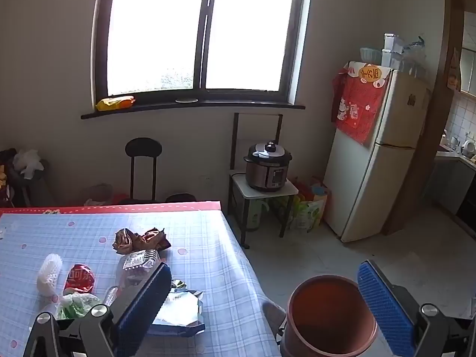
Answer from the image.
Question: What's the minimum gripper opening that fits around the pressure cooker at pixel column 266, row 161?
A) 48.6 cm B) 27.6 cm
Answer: B

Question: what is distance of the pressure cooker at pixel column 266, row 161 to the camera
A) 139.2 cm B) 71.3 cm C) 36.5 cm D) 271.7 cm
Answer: A

